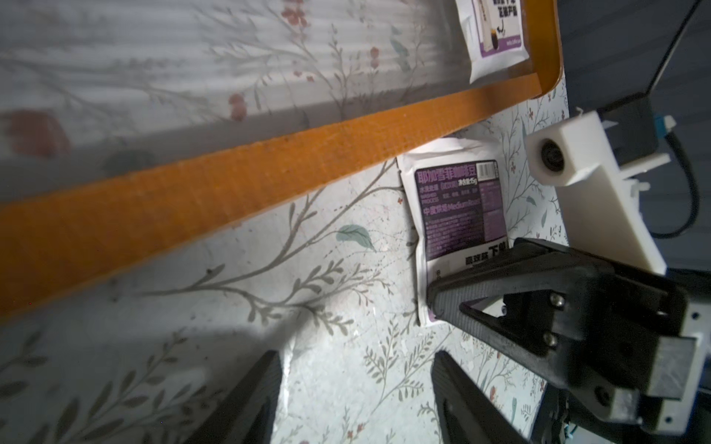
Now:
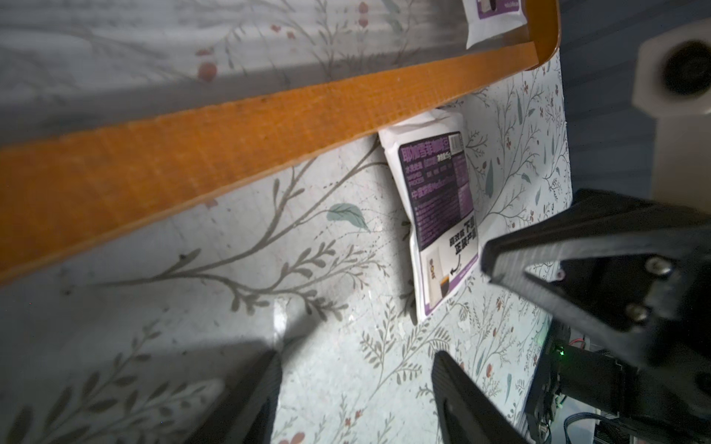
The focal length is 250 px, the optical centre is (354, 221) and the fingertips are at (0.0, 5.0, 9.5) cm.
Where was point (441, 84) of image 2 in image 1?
[444, 118]
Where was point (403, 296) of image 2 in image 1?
[406, 314]
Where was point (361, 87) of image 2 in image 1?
[370, 124]
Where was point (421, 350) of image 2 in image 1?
[423, 368]
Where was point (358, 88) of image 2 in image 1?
[368, 125]
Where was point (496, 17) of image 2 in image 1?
[498, 54]
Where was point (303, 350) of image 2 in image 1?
[310, 362]
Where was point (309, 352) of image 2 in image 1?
[315, 363]
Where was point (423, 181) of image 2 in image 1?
[437, 201]
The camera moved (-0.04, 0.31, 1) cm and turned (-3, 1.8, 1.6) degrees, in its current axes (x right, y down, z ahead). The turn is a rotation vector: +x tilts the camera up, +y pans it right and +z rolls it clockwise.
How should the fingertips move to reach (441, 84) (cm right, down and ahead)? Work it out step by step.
Match in image 1: (444, 118)
Lens distortion: small, but non-square pixels can throw off triangulation
Depth ≈ 12.8 cm
Right of the camera ≈ 4.4 cm
Down from the camera ≈ -6.6 cm
From the fingertips = (right, down, depth) − fingertips = (4.4, -6.6, 12.8) − (0.0, 5.0, 9.5) = (4.4, -11.6, 3.3) cm
Between the fingers? no
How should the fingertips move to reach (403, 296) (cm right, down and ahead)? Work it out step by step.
Match in image 1: (406, 314)
Lens distortion: small
Without the rotation = (406, 314) rotated by (3, -1.8, -1.6) degrees = (399, 298)
Disparity in x = 399 − 403 = -4 px, too small to triangulate
Depth ≈ 14.8 cm
Right of the camera ≈ 2.9 cm
Down from the camera ≈ 4.2 cm
From the fingertips = (right, down, depth) − fingertips = (2.9, 4.2, 14.8) − (0.0, 5.0, 9.5) = (2.9, -0.8, 5.3) cm
Between the fingers? no
